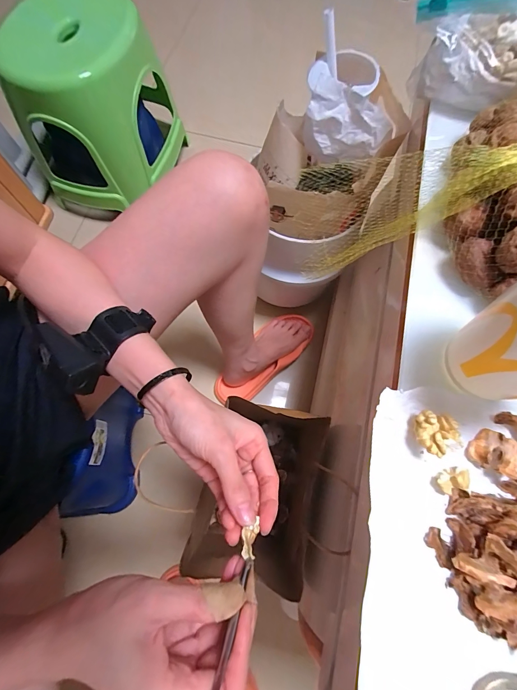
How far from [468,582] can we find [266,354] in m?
0.493

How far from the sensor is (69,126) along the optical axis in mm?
614

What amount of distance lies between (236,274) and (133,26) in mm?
638

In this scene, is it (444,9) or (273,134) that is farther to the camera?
(273,134)

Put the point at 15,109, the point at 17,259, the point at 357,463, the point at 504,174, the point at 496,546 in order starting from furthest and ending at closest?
the point at 15,109 → the point at 357,463 → the point at 17,259 → the point at 504,174 → the point at 496,546

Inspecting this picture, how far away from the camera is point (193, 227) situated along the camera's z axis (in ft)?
1.005

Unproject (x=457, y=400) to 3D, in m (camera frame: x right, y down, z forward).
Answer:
(0.145, 0.041, 0.229)

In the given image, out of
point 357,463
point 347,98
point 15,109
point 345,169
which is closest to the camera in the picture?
point 357,463

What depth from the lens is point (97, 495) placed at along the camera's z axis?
1.862ft

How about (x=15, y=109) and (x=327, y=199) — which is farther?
(x=15, y=109)

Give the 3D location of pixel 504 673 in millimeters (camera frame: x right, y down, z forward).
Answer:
(139, 185, 177)

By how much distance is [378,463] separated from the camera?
0.701 feet

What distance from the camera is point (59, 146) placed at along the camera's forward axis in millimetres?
735

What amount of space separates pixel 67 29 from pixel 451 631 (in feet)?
3.328

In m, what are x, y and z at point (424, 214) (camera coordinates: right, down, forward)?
(0.145, -0.114, 0.274)

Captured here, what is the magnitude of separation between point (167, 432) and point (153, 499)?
48.2cm

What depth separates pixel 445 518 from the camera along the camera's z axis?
20.4cm

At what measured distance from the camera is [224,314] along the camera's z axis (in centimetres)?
45.6

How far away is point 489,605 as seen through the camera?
180 millimetres

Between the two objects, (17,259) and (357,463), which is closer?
(17,259)

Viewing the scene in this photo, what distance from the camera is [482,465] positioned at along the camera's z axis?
21.2cm

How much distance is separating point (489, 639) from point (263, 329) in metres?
0.589

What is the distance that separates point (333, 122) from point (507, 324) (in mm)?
373
